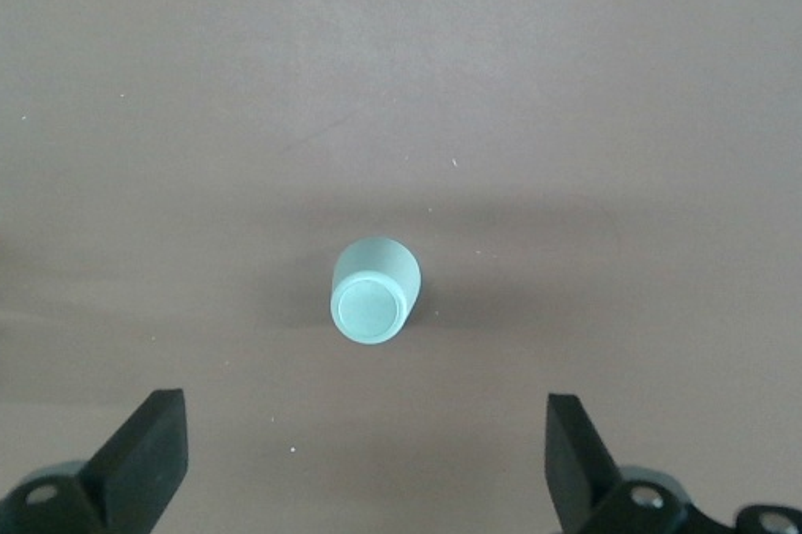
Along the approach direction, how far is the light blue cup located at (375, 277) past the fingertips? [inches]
11 inches
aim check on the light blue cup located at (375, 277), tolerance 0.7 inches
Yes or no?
no
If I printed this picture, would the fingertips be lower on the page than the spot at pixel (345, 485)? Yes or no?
no
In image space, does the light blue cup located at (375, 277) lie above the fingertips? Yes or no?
yes
